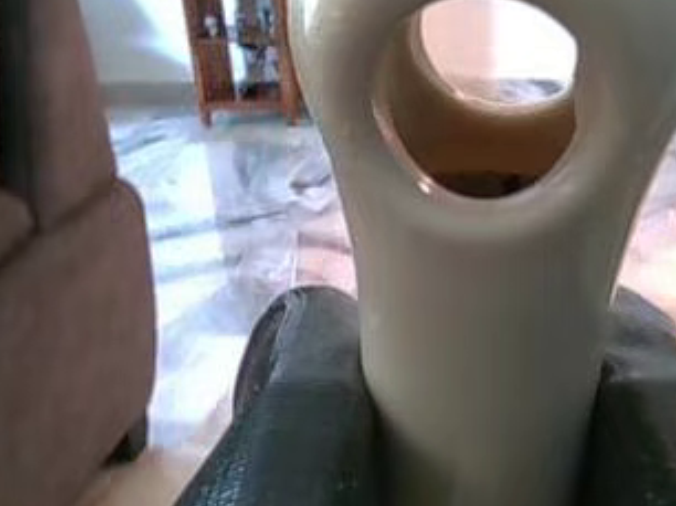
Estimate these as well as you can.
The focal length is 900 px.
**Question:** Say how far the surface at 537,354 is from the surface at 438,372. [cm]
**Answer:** Around 0.8 cm.

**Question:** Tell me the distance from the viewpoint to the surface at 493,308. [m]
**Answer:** Close to 0.066 m.

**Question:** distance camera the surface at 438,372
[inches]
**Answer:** Close to 2.8 in.

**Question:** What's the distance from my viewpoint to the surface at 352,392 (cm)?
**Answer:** Looks like 7.7 cm.

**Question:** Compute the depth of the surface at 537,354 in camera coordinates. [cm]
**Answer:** 6.9 cm.

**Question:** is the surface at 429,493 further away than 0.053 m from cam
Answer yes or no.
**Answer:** yes

